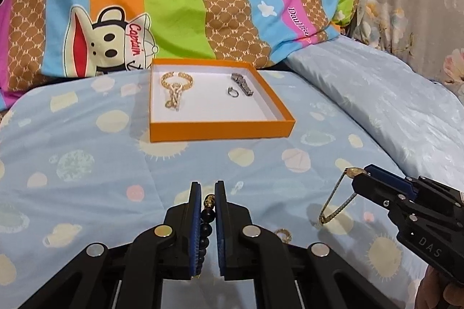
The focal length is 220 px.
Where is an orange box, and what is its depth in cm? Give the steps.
Position in the image: (208, 114)
Edge pixels: (149, 100), (279, 98)
Apparent size = √((279 − 149)² + (100 − 98)²) = 130 px
Actual size ≈ 21.6 cm
Depth = focal length × actual size / apparent size = 220 × 21.6 / 130 = 36.6 cm
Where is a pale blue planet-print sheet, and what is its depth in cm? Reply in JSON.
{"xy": [73, 173], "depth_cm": 22.5}
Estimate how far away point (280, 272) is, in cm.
5.1
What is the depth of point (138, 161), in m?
0.256
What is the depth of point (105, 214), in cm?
19.8
